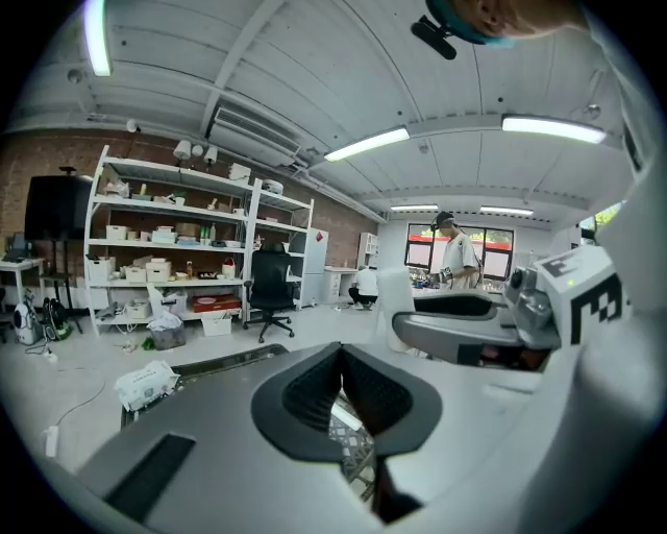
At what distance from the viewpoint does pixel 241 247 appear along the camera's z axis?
2.009 metres

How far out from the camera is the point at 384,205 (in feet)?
15.507

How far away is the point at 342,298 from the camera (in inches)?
153.71

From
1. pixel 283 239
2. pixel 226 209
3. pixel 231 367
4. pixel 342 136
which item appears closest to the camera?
pixel 231 367

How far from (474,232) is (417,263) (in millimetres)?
2153

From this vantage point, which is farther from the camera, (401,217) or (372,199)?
(401,217)

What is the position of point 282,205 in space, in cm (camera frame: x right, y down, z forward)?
(-96.1, -108.6, 266.3)

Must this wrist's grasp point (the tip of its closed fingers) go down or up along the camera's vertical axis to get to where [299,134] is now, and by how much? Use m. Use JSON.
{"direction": "up", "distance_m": 1.926}

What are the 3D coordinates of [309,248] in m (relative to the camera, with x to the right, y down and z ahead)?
(-0.484, -0.308, 2.771)

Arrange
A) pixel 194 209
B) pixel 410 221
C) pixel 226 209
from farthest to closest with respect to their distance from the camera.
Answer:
pixel 410 221, pixel 226 209, pixel 194 209

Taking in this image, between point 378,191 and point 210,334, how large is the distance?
4407 millimetres

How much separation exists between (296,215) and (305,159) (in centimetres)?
113.9

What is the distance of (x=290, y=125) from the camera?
1650 mm

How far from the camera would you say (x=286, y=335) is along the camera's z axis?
1888mm

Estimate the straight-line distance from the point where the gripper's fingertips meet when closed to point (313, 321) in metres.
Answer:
2.483

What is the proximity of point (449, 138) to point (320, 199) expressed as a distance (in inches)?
111.79

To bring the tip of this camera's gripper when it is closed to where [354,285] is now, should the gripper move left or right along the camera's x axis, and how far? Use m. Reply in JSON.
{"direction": "right", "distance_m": 0.409}

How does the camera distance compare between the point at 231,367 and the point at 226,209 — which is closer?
the point at 231,367

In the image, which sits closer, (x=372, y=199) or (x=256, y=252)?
(x=256, y=252)

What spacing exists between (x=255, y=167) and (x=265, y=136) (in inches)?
31.50

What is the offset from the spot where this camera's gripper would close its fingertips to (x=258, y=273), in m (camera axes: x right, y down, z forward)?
(-1.055, 0.053, 1.899)

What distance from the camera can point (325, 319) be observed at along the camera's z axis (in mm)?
2546

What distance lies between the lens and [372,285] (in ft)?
10.272

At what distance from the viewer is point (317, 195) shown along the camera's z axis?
3498 mm

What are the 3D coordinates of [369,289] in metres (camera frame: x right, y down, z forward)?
(0.668, 0.471, 3.088)

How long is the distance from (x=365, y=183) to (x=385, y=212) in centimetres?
225.9

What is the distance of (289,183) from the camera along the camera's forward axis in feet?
9.578
